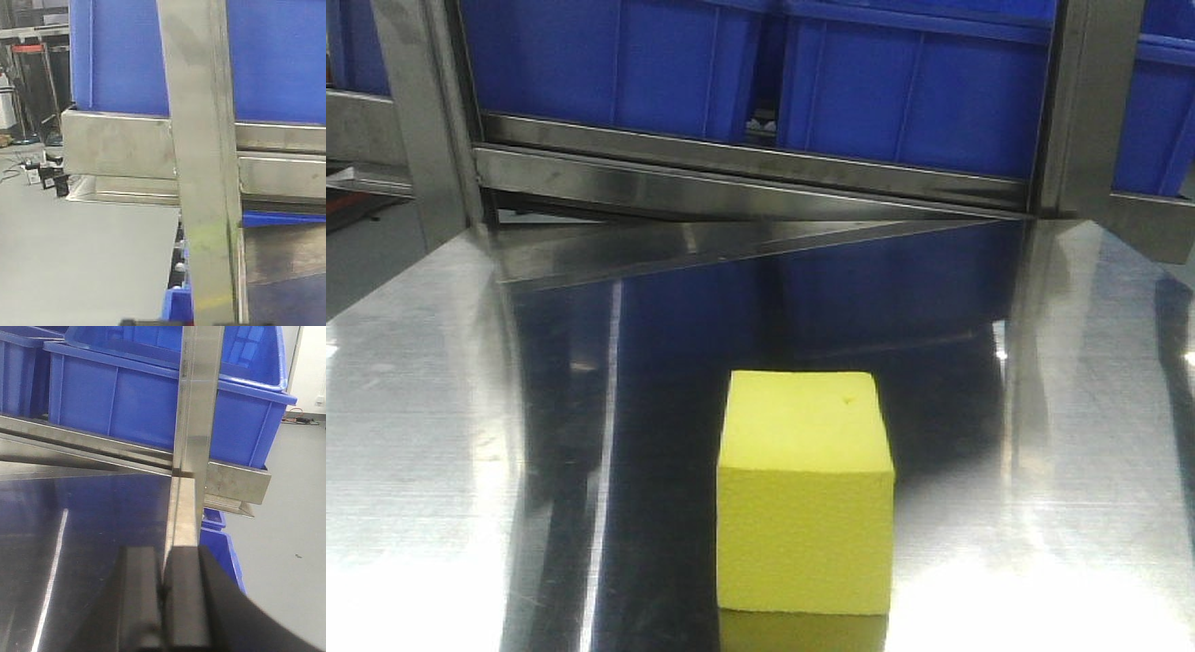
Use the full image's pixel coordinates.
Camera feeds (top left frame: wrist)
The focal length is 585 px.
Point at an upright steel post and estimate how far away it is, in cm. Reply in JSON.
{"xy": [204, 148], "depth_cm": 59.2}
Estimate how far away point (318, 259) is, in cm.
51.8
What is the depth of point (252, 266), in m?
0.52
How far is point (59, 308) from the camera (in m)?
2.09
